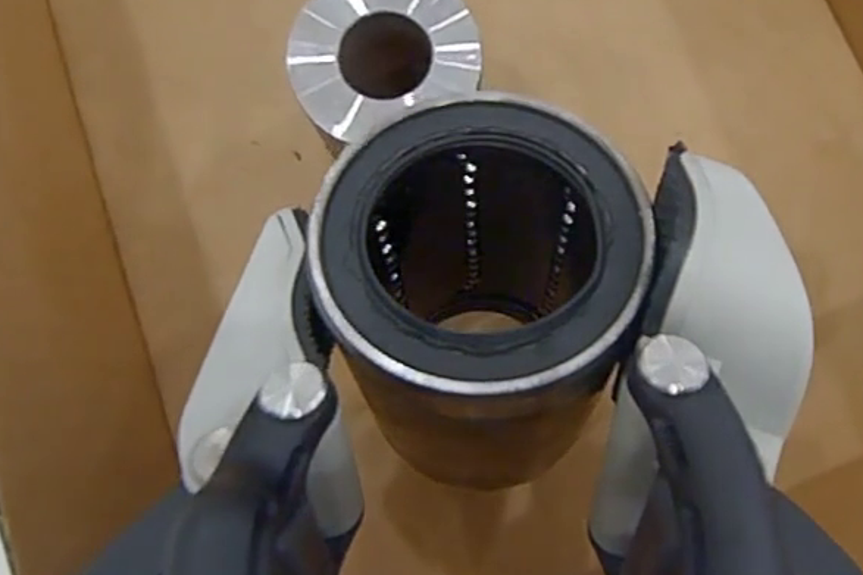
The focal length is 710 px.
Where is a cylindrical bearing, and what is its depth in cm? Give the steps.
Location: (480, 366)
Edge pixels: (348, 359), (648, 203)
Apparent size = √((648 - 348)² + (359 - 203)²) = 338 px
Physical size ≈ 4.9 cm
Distance = focal length · physical size / apparent size = 710 · 4.9 / 338 = 10.3 cm
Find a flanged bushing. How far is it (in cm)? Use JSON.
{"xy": [455, 55], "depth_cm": 13.3}
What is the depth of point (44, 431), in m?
0.119
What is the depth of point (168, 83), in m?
0.182
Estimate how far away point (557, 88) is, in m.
0.185
